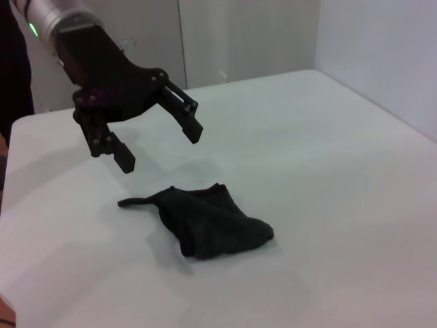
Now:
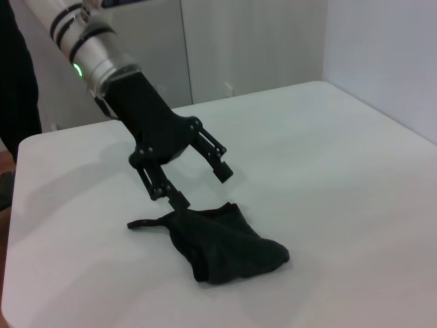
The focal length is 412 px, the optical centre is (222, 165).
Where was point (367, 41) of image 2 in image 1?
[358, 29]
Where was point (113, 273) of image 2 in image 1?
[103, 248]
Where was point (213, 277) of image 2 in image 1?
[199, 252]
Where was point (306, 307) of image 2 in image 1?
[288, 281]
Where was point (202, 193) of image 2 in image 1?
[191, 174]
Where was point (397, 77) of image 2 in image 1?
[385, 66]
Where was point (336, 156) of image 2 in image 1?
[323, 142]
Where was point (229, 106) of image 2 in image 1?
[221, 91]
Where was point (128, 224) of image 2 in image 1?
[119, 202]
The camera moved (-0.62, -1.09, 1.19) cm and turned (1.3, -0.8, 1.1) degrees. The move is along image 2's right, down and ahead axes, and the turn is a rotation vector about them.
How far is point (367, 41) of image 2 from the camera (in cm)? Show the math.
Match in image 1: (358, 29)
Lens distortion: small
With the camera's turn undone = (358, 29) rotated by (-1.3, 0.8, -1.1) degrees = (361, 36)
Parallax in x = 361 - 367 = -6 px, too small to triangulate
Estimated depth ≈ 69.5 cm
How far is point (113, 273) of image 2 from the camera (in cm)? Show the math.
Match in image 1: (103, 248)
Lens distortion: small
With the camera's turn undone = (103, 248) rotated by (-1.3, 0.8, -1.1) degrees = (110, 260)
Parallax in y = 260 - 273 = -13 px
Pixels from centre = 260 - 165 = 95 px
Depth = (focal length * move down - pixels from centre * move ahead) / parallax = (412 * (-1.09) - 95 * 1.19) / (-13) = (-449.08 - 113.05) / (-13) = -562.13 / (-13) = 43.2 cm
